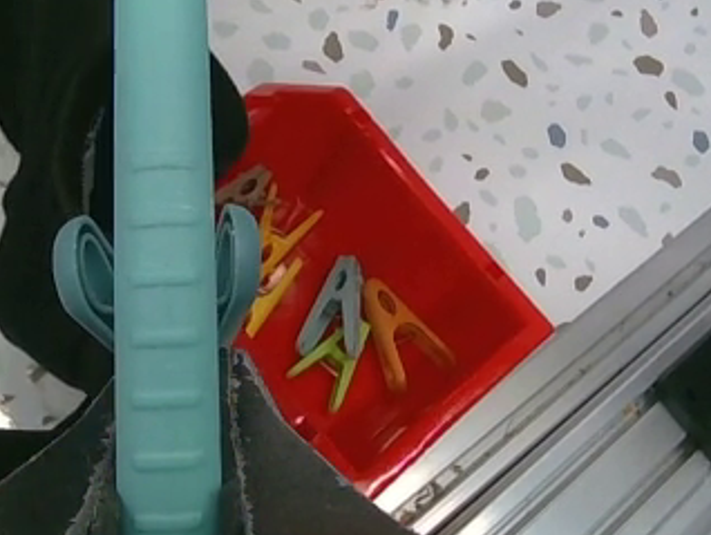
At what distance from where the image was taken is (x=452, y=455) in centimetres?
43.1

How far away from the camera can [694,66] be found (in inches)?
22.99

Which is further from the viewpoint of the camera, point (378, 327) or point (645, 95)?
point (645, 95)

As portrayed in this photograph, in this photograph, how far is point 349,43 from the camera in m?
0.502

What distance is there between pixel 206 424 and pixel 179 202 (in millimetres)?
22

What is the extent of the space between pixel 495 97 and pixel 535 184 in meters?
0.058

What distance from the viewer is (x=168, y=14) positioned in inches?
3.60

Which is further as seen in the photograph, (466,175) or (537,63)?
(537,63)

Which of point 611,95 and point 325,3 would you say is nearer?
point 325,3

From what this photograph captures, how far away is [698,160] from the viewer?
554mm

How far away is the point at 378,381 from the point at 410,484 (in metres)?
0.049

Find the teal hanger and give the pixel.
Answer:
(162, 81)

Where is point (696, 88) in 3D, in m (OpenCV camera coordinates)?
(0.214, -0.114, 0.577)

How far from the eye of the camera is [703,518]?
457 millimetres

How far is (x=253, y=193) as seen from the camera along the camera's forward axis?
1.411 feet

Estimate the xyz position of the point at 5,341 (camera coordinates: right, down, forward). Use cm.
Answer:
(-15.7, 3.3, 37.6)

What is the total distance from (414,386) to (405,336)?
0.024 metres

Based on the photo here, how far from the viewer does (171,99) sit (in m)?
0.089
